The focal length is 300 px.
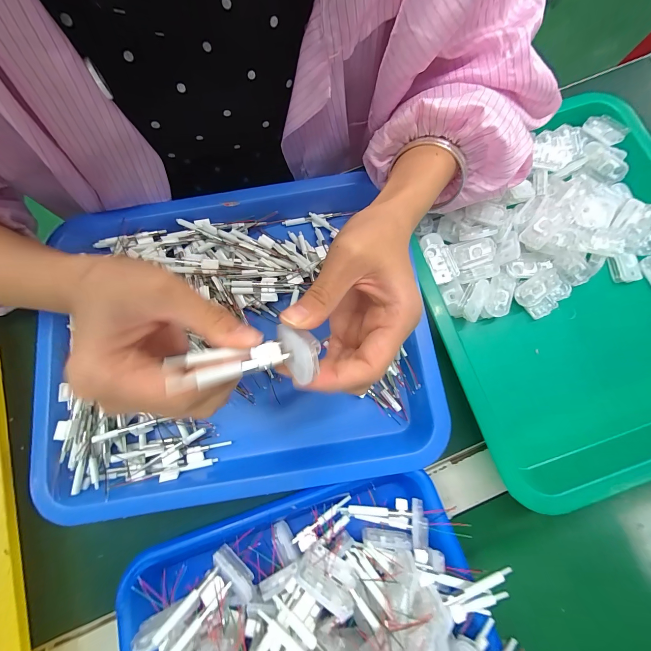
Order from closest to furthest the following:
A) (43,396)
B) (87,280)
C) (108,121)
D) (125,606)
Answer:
1. (87,280)
2. (108,121)
3. (125,606)
4. (43,396)

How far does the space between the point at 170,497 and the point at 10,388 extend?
7.70 inches

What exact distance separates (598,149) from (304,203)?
295 millimetres

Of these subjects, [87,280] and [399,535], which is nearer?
[87,280]

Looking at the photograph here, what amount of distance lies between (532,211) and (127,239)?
38.3cm

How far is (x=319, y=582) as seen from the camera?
0.179 m

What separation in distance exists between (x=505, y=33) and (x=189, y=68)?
0.719 feet

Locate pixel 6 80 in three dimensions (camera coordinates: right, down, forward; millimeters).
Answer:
(-172, -132, 159)

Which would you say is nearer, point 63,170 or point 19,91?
point 19,91

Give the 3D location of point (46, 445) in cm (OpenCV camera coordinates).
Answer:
(-22.3, 9.6, 23.6)

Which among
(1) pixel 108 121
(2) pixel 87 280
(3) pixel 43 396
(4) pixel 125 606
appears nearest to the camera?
(2) pixel 87 280

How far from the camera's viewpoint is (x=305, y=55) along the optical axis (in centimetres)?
20.2

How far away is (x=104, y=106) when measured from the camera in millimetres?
185

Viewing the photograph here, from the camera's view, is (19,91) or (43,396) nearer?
(19,91)

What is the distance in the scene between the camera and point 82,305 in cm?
14.3

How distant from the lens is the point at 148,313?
0.458 ft

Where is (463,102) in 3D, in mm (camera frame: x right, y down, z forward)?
(90, -146, 193)

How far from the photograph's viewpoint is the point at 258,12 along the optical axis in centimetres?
18.1

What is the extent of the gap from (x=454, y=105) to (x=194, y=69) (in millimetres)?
176

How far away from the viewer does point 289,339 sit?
0.150m

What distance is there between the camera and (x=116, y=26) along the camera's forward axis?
0.176m

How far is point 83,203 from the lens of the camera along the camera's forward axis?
26.1 cm

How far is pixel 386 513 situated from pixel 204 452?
0.158 metres
